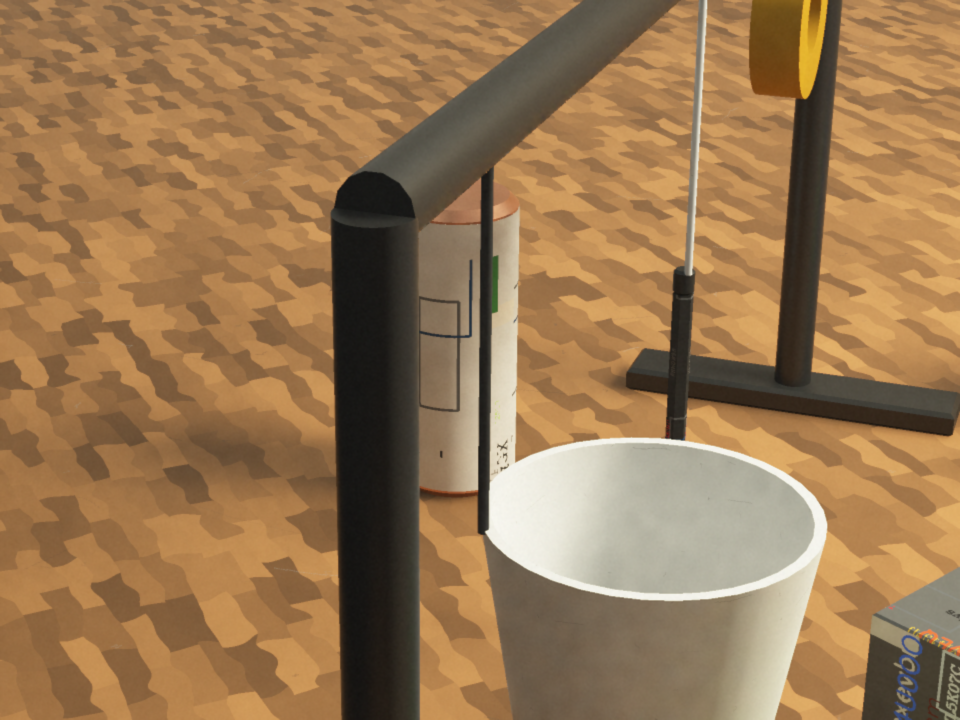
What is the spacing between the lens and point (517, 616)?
0.49 metres

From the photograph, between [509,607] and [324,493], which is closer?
[509,607]

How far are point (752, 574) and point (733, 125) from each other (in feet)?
2.95

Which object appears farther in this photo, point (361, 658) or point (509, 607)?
point (509, 607)

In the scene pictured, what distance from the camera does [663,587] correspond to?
556 millimetres

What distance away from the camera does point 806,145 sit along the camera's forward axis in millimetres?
909

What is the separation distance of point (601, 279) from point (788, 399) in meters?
0.20

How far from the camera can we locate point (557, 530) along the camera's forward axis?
0.55 m

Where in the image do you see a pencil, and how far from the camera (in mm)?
[679, 354], 705 mm

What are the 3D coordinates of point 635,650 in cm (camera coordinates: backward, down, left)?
(-47.7, 7.0, -3.8)

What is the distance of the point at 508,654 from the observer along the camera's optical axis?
51.0 centimetres

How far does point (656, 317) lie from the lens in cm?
106.9

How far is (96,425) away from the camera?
937 mm

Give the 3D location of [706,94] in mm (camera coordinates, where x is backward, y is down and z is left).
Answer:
(-1477, -199, -170)

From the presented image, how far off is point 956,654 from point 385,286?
0.26 m

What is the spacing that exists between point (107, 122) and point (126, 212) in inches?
7.79

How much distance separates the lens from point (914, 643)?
586 mm

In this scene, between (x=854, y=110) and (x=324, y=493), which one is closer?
(x=324, y=493)
